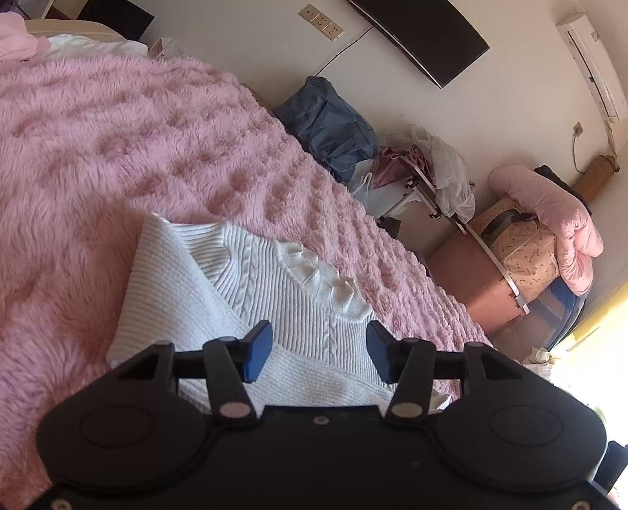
measured depth of the small white knit sweater near 243,283 - 10.6 in
measured depth of the spot at pixel 413,189 - 58.7 in
measured depth of the pink fluffy blanket near 117,137 - 9.2 in
measured depth of the spot at pixel 321,313 - 13.0 in
measured depth of the spot at pixel 283,307 - 11.5 in
measured depth of the spot at pixel 420,187 - 58.7 in
